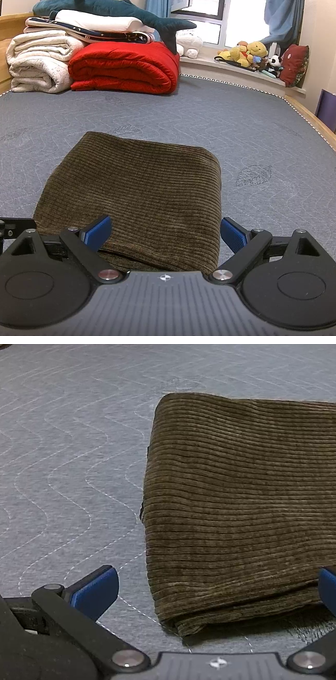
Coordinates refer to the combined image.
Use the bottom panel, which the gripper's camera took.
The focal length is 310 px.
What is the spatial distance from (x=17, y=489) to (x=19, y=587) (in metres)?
0.14

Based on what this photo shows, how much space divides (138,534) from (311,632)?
0.637 feet

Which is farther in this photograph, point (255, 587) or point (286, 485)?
point (286, 485)

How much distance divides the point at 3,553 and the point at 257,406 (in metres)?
0.33

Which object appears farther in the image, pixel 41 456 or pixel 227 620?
pixel 41 456

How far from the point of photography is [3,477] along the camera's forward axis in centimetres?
37.6

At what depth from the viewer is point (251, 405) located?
0.33 meters

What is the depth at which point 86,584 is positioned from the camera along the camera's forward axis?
0.11 metres

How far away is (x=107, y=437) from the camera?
0.42m

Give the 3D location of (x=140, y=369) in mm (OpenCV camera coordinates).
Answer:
(-63, -280, 567)

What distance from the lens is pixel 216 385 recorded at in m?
0.52

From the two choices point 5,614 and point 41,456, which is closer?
point 5,614

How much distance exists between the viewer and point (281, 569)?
224 mm

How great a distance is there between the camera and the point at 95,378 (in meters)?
0.55

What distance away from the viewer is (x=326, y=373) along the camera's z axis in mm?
587

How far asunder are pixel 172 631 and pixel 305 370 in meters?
0.61

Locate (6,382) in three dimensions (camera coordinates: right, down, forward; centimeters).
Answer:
(-36.3, -26.8, 56.3)
